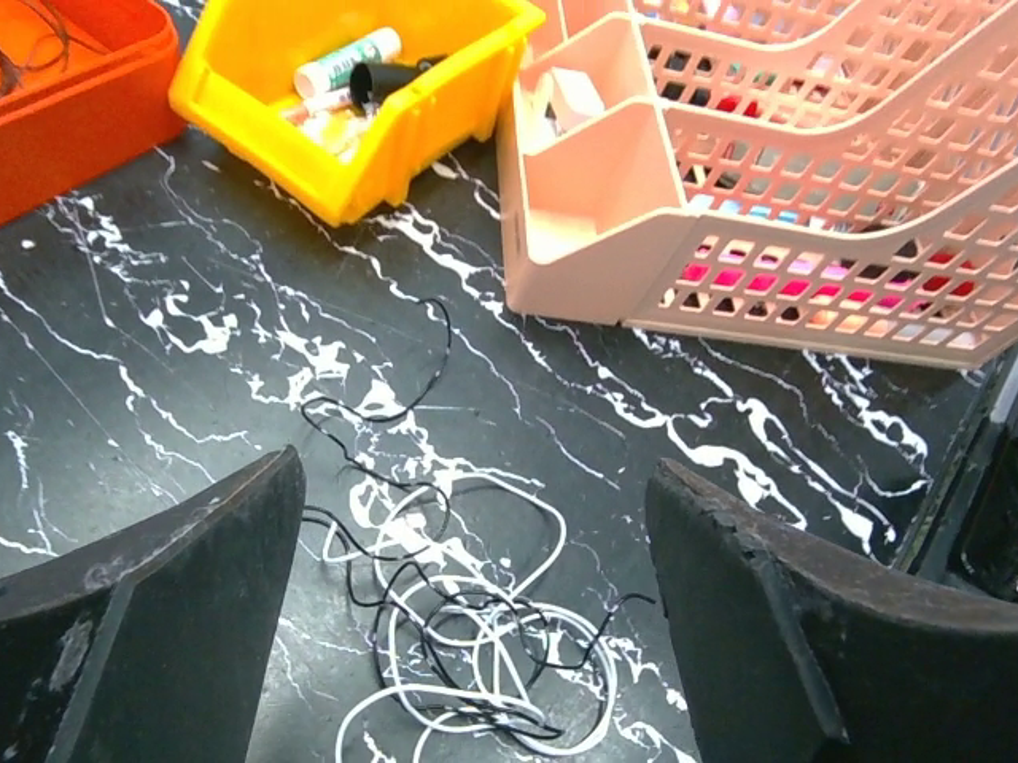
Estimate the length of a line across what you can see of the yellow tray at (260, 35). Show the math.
True size: about 18.2 cm
Opposite edges: (178, 112), (497, 112)
Size in the image = 497 - 178 = 319 px
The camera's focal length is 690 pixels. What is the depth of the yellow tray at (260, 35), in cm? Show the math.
Depth = focal length * true size / size in the image = 690 * 18.2 / 319 = 39.4 cm
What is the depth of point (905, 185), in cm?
41.8
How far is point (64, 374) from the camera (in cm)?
29.9
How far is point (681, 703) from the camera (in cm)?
29.1
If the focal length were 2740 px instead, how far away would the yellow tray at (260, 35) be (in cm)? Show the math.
Depth = focal length * true size / size in the image = 2740 * 18.2 / 319 = 156.3 cm
